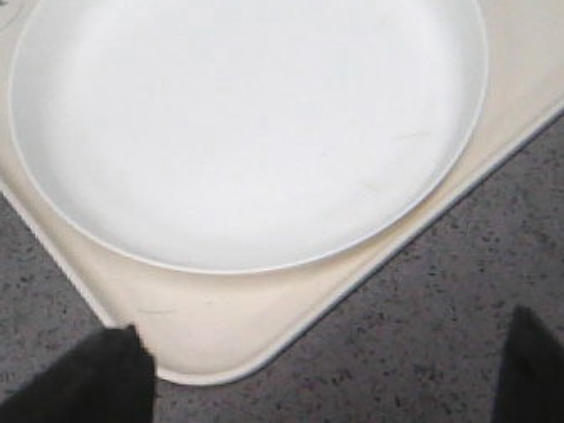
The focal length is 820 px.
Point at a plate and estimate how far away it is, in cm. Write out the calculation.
Pixel: (249, 81)
Edges: (10, 80), (485, 80)
Apparent size = 485 − 10 = 475 px
True size ≈ 18.4 cm
Distance from the camera = focal length × true size ÷ apparent size = 820 × 18.4 ÷ 475 = 31.8 cm
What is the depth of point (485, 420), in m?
0.264
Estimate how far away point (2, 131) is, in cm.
33.3
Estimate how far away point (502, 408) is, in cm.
11.6
